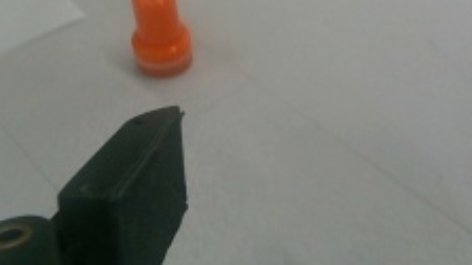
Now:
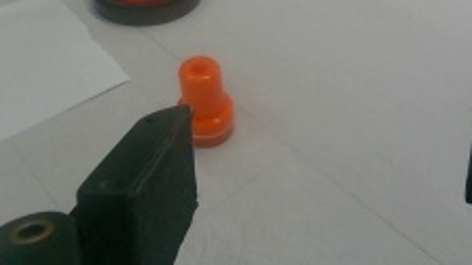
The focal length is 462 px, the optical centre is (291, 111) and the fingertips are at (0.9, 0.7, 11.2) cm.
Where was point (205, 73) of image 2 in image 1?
out of view
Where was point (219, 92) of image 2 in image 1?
[174, 19]
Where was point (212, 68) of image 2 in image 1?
out of view
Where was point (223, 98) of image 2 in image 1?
[179, 27]
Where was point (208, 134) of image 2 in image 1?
[165, 62]
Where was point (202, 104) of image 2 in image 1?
[156, 30]
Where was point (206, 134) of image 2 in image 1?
[162, 62]
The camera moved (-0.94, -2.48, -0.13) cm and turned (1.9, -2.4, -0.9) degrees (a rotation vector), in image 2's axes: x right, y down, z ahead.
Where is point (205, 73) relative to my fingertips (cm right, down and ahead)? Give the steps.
Match in image 1: out of view, so can't triangulate
Depth by eye ≈ 19.0 cm
Right of the camera = (x - centre x) * depth / focal length = (205 - 291) * 19.0 / 462 = -3.5 cm
Down from the camera = (y - centre y) * depth / focal length = (73 - 111) * 19.0 / 462 = -1.6 cm
Offset = (right, down, depth) - fingertips = (-3.5, -1.6, 19.0) - (0.9, 0.7, 11.2) = (-4.4, -2.3, 7.8) cm
Between the fingers? no
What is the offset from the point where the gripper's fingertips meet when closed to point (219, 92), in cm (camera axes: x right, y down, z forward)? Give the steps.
Match in image 1: (174, 19)
Lens distortion: small
Without the rotation = (174, 19) rotated by (-1.9, 2.4, 0.9) degrees = (196, 34)
Parallax in y = 34 - 92 = -58 px
Pixels from centre = 34 - 111 = -77 px
Depth = (focal length * move down - pixels from centre * move ahead) / parallax = (462 * (-2.48) - (-77) * (-0.13)) / (-58) = (-1145.76 - 10.01) / (-58) = -1155.77 / (-58) = 19.9 cm
Right of the camera = (x - centre x) * depth / focal length = (219 - 291) * 19.9 / 462 = -3.1 cm
Down from the camera = (y - centre y) * depth / focal length = (92 - 111) * 19.9 / 462 = -0.8 cm
Offset = (right, down, depth) - fingertips = (-3.1, -0.8, 19.9) - (0.9, 0.7, 11.2) = (-4.0, -1.5, 8.7) cm
Between the fingers? no
